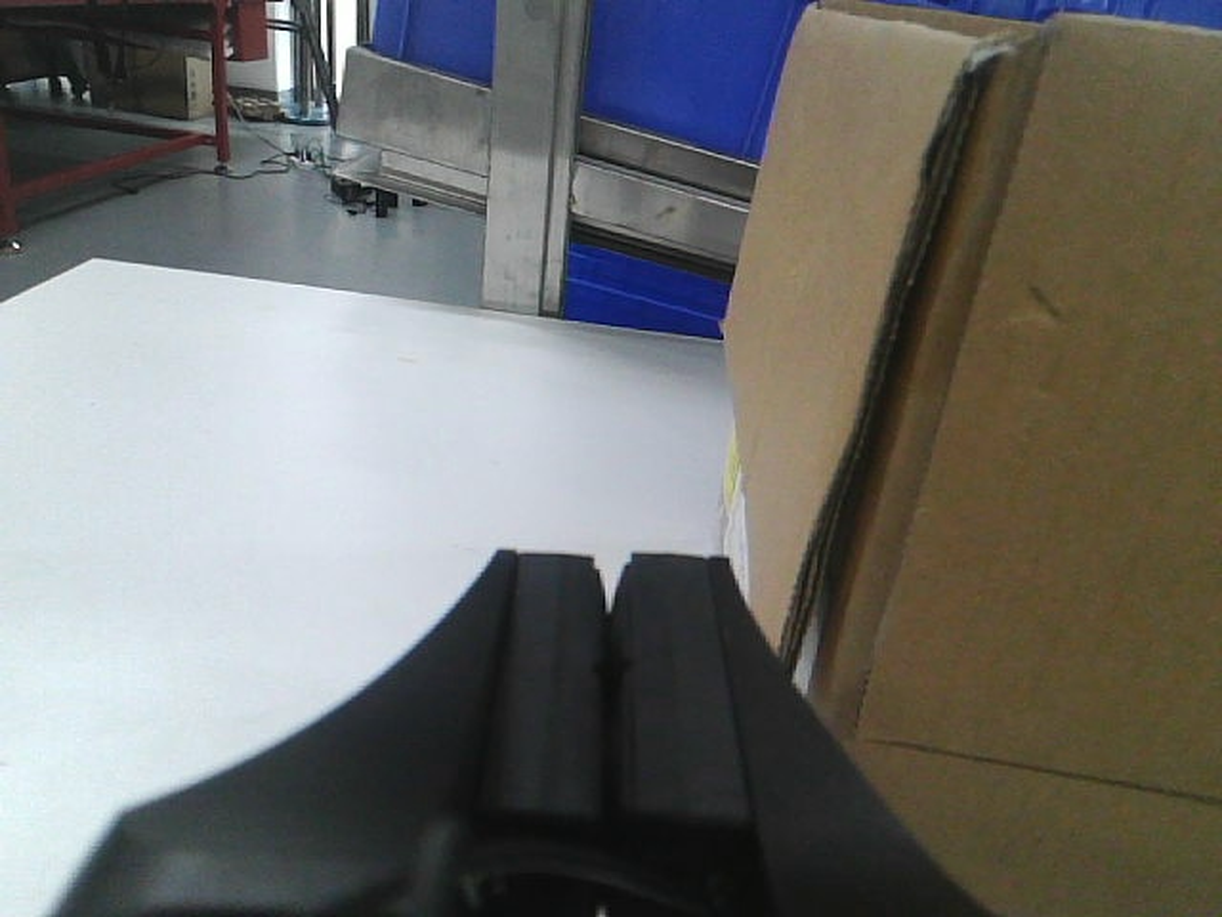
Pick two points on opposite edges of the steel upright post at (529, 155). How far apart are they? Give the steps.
Actual size ≈ 5.9 cm
Edges: (491, 153), (571, 158)
Size in the image = sqrt((571 - 491)^2 + (158 - 153)^2) = 80 px
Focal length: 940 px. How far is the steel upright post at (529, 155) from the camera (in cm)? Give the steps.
Distance from the camera = focal length * actual size / size in the image = 940 * 5.9 / 80 = 69.3 cm
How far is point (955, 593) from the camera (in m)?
0.172
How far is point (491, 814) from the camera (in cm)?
7.1
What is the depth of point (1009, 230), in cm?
14.5
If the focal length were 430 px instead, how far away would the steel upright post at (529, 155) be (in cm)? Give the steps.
Distance from the camera = focal length * actual size / size in the image = 430 * 5.9 / 80 = 31.7 cm
